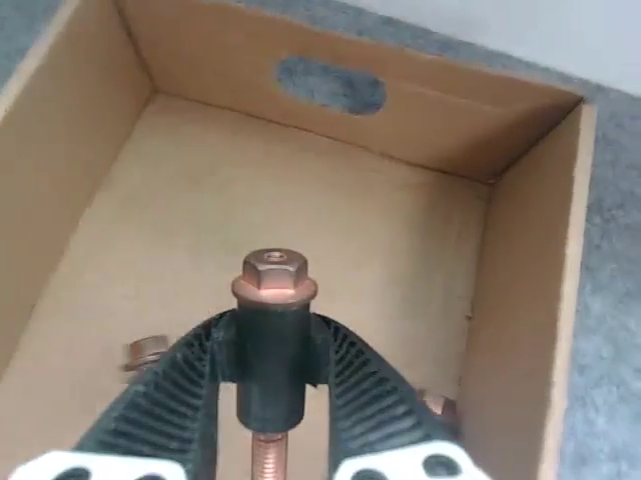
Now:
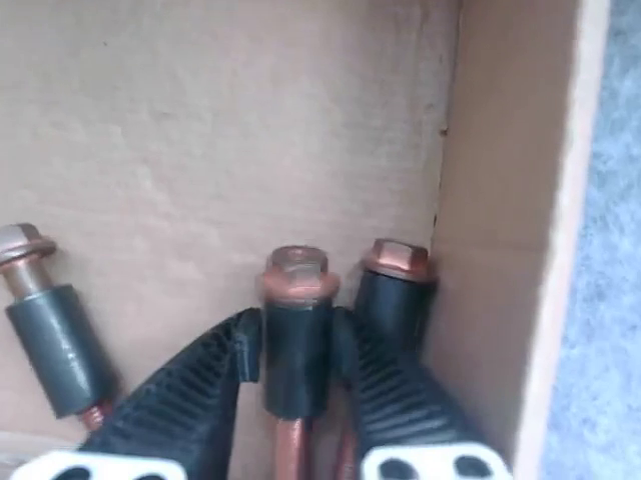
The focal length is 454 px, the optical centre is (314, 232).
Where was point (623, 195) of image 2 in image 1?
[595, 375]
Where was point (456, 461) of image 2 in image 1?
on the gripper
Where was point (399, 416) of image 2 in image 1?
on the gripper
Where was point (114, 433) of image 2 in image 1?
on the gripper
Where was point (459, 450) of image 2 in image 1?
on the gripper
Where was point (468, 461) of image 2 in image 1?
on the gripper
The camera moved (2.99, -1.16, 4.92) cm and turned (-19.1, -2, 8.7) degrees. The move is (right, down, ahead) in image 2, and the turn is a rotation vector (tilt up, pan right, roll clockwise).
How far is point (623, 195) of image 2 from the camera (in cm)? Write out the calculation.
Match in image 1: (595, 375)
Lens distortion: small
Corrected for the turn = (595, 375) rotated by (19.1, 2, -8.7) degrees = (615, 177)
Parallax in y = 177 - 195 = -18 px
Pixels from centre = 177 - 232 = -55 px
Depth = (focal length · move down - pixels from centre · move ahead) / parallax = (454 · (-1.16) - (-55) · 4.92) / (-18) = (-526.64 - (-270.6)) / (-18) = -256.04 / (-18) = 14.2 cm
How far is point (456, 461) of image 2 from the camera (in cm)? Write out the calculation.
Match in image 1: it moves with the camera, so can't triangulate
Depth ≈ 7.6 cm
